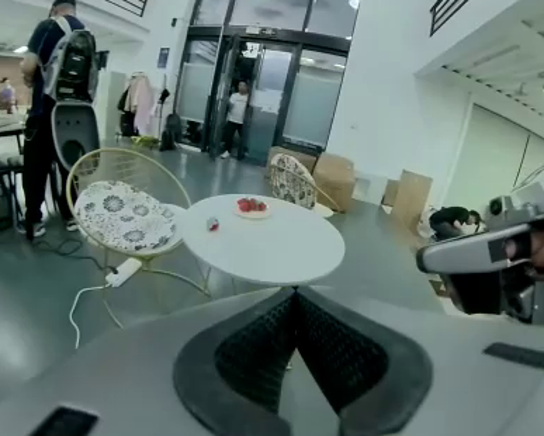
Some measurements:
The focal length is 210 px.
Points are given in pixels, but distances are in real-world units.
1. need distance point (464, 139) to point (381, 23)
My estimate is 8.5 feet.
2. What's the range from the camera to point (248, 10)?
Maybe 10.0 feet.
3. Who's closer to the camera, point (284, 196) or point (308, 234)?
That's point (308, 234).
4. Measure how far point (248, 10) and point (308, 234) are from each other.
About 15.7 feet.
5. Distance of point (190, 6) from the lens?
Estimated at 10.1 feet.
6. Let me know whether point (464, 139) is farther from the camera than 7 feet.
yes
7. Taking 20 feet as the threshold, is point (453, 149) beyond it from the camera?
no
